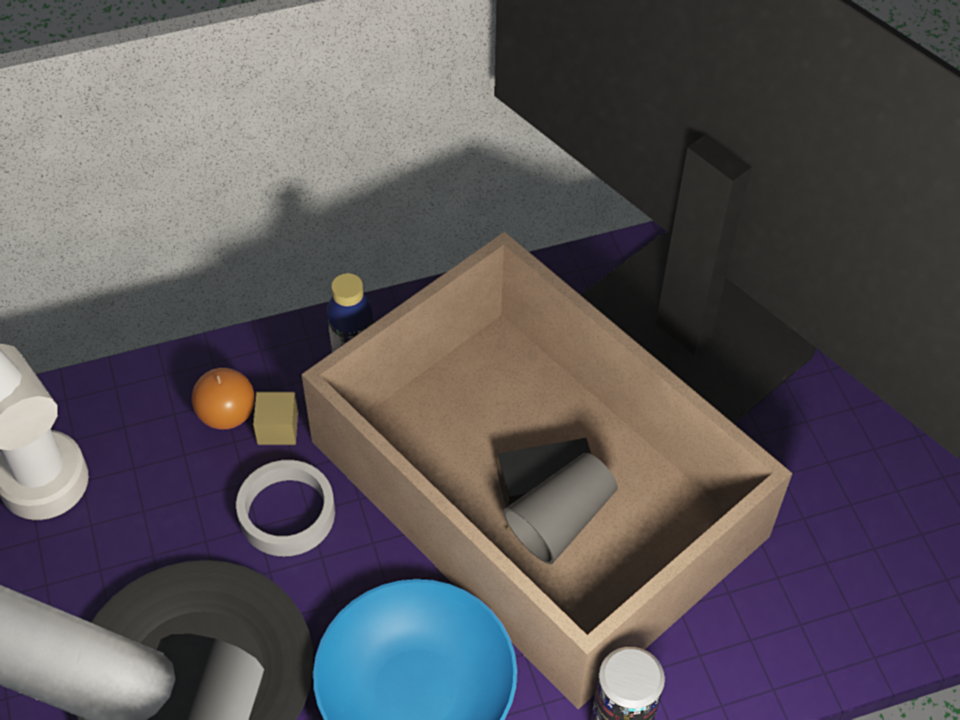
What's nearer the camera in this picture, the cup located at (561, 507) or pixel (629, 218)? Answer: the cup located at (561, 507)
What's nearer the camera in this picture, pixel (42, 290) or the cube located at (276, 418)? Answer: the cube located at (276, 418)
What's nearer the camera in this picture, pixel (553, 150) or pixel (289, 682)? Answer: pixel (289, 682)
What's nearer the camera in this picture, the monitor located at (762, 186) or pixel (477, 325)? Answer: the monitor located at (762, 186)
